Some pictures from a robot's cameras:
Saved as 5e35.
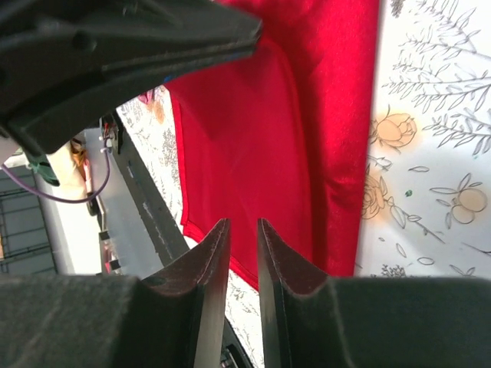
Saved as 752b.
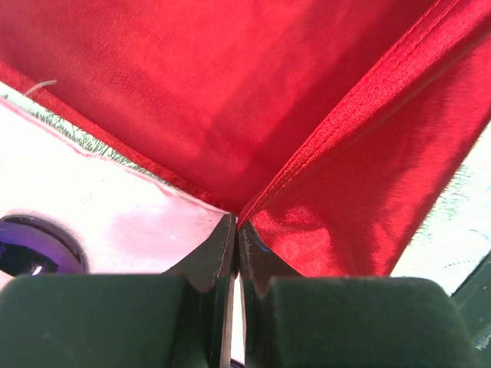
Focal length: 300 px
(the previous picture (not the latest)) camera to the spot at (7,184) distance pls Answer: 2536 millimeters
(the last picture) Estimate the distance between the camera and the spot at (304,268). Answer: 208 millimeters
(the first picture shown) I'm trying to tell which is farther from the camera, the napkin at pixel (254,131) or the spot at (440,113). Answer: the napkin at pixel (254,131)
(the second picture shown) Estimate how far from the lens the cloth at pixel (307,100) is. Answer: 186 millimeters
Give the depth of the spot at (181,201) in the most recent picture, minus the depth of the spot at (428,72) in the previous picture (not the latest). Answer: 47 millimeters
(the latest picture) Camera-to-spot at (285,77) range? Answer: 179 millimeters
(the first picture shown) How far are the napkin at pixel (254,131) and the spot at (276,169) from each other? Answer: 33 millimeters
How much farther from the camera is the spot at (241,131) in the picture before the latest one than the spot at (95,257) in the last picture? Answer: 49 millimeters
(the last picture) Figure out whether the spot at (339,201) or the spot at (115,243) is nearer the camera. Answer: the spot at (115,243)
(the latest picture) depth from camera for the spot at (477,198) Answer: 238 millimeters
